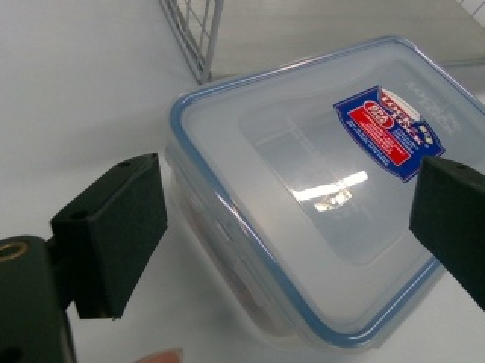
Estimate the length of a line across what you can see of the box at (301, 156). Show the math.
Real size ~ 12.5 cm
Edges: (218, 83), (435, 272)
Size in the image = sqrt((435 - 218)**2 + (272 - 83)**2) = 288 px
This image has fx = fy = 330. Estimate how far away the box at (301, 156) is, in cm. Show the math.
Depth = focal length * real size / size in the image = 330 * 12.5 / 288 = 14.3 cm
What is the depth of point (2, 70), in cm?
19.7
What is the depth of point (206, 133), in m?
0.138
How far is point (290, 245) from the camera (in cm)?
12.3
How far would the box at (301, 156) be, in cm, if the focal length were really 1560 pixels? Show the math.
Depth = focal length * real size / size in the image = 1560 * 12.5 / 288 = 67.7 cm
